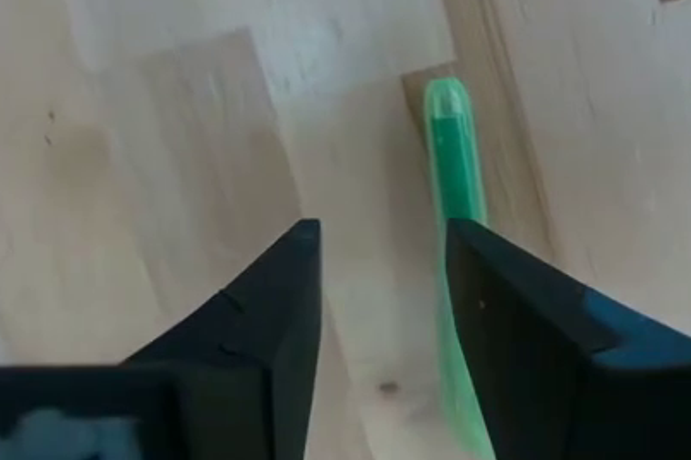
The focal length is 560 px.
If the end effector wanted to touch the green marker, how should it shift along each of its own axes, in centimeters?
1.4 cm right / 1.9 cm up / 2.6 cm forward.
